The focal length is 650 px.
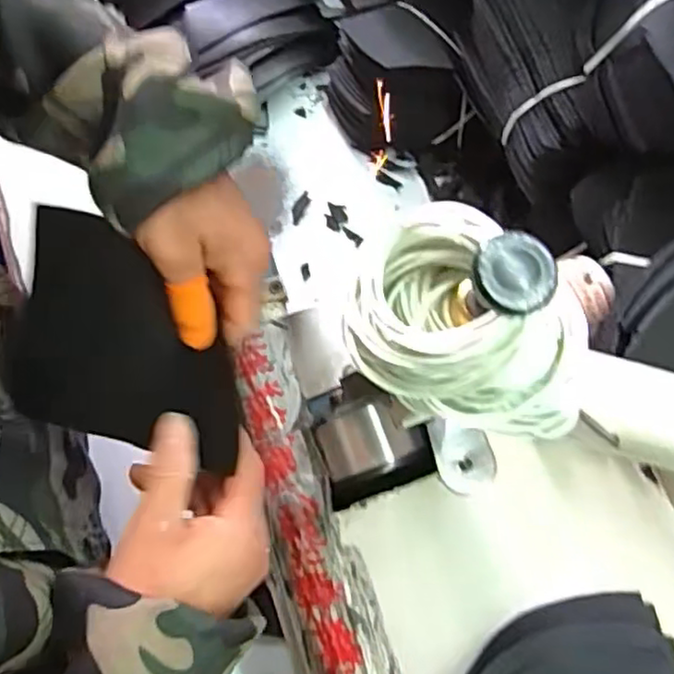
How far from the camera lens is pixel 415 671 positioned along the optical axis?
0.36 m

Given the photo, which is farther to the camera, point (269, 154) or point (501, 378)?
point (269, 154)

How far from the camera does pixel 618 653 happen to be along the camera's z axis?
354 mm

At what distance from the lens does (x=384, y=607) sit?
1.200ft

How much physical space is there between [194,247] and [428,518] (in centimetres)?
20.1

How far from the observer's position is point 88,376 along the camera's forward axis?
36.9cm

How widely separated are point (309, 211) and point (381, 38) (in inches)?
6.18

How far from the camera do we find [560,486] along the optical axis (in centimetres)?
38.0

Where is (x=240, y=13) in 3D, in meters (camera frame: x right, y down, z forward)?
(-0.089, -0.298, 0.571)

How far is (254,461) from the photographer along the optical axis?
349 millimetres

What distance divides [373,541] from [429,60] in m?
0.36

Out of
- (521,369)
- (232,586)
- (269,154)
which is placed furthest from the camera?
(269,154)

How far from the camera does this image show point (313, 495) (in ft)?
1.24

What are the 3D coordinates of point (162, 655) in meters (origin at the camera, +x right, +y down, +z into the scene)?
(-0.072, 0.130, 0.281)

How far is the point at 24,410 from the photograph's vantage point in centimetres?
36.2

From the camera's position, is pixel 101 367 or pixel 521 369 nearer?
pixel 521 369

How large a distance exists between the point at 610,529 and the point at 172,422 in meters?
0.25

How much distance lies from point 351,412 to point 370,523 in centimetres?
6.3

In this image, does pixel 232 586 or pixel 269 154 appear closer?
pixel 232 586

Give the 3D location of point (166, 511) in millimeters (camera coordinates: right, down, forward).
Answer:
(-81, 81, 315)

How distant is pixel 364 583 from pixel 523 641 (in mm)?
87

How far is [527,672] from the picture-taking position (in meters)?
0.35

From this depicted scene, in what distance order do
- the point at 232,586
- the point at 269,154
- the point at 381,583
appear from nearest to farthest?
1. the point at 232,586
2. the point at 381,583
3. the point at 269,154
